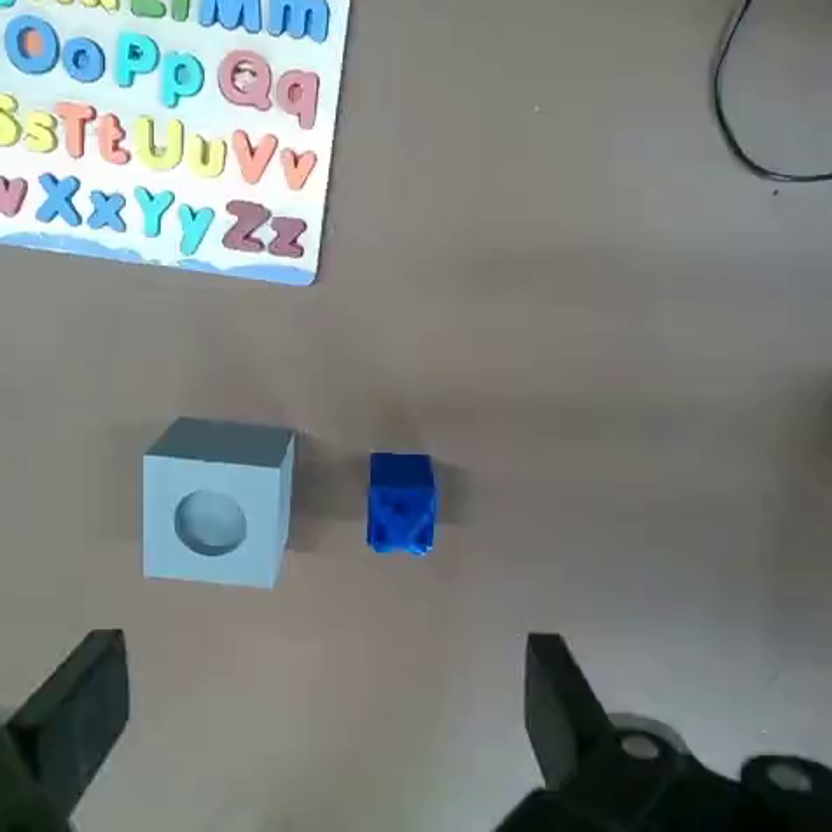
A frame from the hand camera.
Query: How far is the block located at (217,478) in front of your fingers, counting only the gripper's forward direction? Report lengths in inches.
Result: 11 in.
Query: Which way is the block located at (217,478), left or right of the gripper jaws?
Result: Left.
